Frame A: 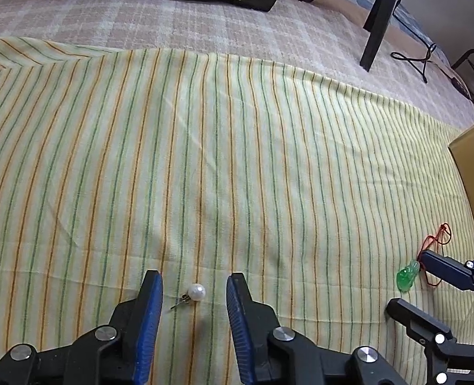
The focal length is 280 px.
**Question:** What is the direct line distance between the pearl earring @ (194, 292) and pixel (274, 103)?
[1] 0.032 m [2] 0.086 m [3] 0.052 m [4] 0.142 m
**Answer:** [4]

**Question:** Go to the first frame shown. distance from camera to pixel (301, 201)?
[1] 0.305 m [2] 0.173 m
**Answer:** [2]

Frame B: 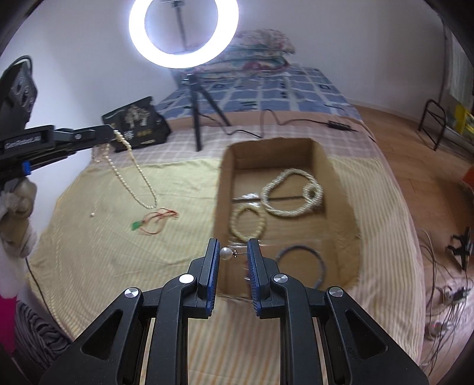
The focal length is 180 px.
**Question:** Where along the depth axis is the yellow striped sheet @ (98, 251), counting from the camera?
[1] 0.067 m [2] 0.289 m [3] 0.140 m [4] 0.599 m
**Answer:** [2]

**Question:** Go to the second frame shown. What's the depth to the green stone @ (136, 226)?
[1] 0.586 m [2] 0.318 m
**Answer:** [2]

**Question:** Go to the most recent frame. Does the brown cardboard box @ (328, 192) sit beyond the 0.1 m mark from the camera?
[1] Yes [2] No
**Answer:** [1]

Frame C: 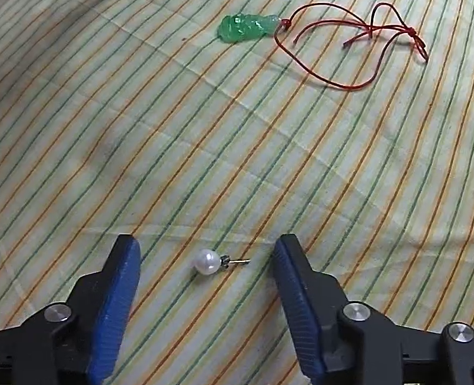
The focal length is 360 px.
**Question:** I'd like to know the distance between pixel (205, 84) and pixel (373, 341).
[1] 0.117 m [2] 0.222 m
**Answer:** [1]

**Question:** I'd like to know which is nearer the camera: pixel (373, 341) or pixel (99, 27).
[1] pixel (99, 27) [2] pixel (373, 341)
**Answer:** [2]

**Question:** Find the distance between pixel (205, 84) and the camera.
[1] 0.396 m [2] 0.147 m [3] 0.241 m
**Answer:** [2]

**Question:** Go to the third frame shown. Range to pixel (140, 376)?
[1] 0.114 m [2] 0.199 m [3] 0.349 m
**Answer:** [1]

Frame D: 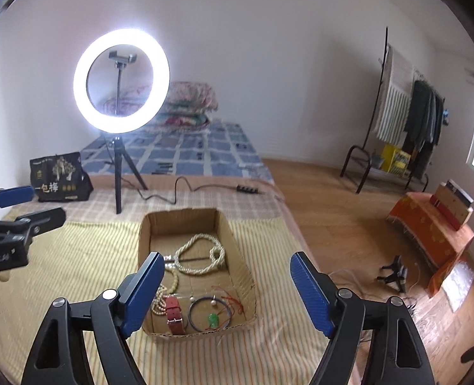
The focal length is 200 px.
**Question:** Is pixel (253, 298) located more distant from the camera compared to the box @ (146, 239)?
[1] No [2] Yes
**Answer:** [1]

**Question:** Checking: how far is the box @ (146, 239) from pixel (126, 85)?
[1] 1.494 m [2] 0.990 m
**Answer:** [1]

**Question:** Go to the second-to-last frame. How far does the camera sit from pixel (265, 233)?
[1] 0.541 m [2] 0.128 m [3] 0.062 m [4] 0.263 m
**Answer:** [2]

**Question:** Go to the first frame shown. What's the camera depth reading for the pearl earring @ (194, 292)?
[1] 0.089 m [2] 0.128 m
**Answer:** [2]

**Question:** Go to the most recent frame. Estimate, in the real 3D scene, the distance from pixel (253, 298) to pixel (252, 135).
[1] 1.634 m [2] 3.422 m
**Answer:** [1]

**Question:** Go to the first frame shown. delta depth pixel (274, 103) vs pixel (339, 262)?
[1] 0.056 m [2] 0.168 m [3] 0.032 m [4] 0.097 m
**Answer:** [3]

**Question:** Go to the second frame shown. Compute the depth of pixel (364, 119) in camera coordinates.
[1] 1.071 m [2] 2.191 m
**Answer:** [1]

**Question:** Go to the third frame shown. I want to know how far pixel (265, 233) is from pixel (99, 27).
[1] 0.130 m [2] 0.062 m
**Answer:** [1]

